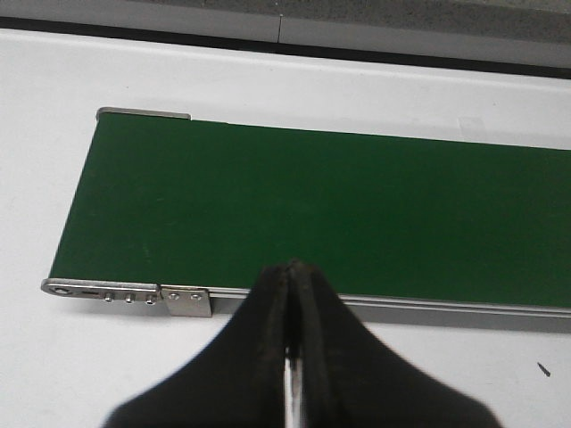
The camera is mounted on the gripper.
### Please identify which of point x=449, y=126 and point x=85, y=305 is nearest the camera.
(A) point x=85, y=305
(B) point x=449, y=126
A

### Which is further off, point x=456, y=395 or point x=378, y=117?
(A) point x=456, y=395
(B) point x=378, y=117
B

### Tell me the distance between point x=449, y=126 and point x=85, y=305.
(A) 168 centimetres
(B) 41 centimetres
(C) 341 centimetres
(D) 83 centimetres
B

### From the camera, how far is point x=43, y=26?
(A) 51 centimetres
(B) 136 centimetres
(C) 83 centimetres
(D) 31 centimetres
A

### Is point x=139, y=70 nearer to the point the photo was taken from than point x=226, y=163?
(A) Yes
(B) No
B

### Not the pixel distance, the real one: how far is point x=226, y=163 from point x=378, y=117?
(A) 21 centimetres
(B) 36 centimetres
A

